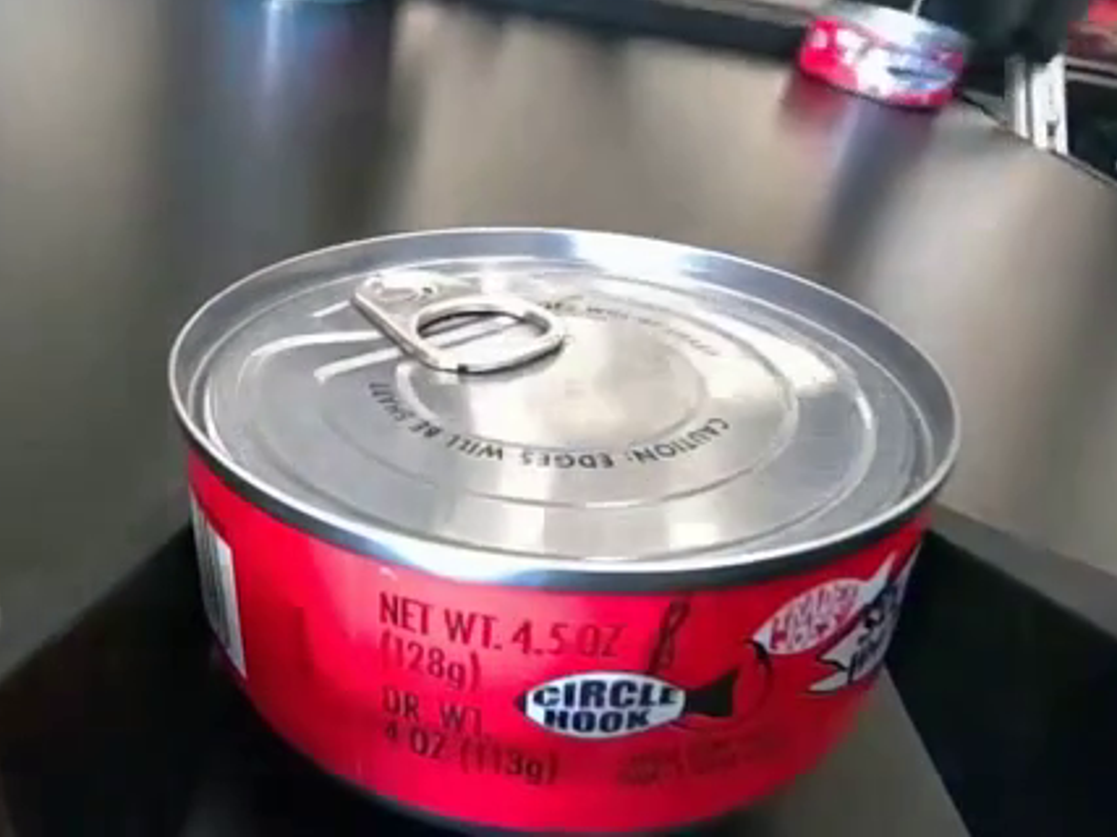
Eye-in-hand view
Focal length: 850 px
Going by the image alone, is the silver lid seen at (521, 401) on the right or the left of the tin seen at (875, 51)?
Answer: Left.
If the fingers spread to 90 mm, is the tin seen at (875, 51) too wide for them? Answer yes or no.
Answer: No.
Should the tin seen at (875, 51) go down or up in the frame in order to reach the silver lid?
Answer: Down.
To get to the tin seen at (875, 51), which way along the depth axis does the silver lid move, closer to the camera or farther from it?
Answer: Farther.
